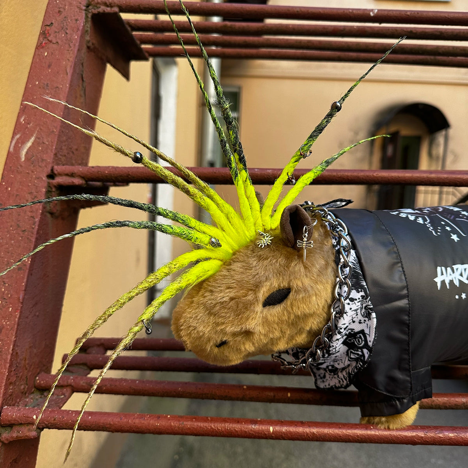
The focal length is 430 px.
Question: I need the length of the dragonfly charm at pixel x=304, y=240. No need to be exact. Tell me briefly.
Answer: I'd guess 4 cm.

Question: Tell me how far into the scene the dragonfly charm at pixel x=304, y=240 sits, measured from the camera. No need to be exact. Tell me briefly.
Answer: Roughly 41 cm.

